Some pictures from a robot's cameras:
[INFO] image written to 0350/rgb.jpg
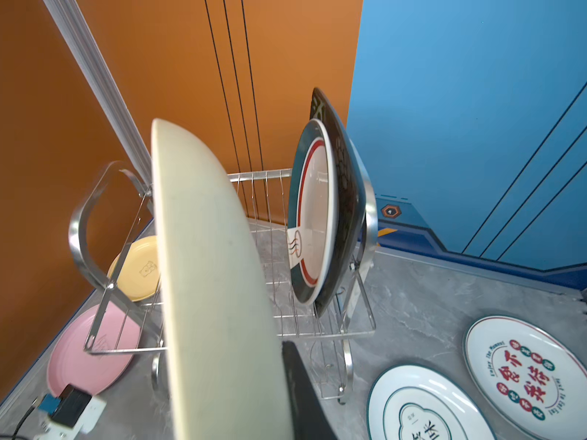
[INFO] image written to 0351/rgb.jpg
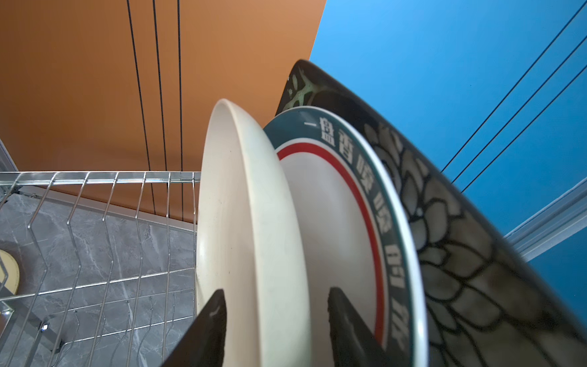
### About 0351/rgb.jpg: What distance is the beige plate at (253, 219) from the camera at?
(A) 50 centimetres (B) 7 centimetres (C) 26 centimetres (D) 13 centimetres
(B)

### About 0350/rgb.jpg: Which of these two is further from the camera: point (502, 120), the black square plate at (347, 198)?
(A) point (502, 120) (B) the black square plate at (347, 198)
(A)

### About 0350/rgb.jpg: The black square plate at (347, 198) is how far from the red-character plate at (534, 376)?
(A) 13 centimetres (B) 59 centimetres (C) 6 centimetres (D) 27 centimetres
(B)

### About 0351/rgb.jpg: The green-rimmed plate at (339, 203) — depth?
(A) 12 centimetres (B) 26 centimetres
(A)

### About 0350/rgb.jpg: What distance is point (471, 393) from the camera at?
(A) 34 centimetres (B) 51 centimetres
(B)

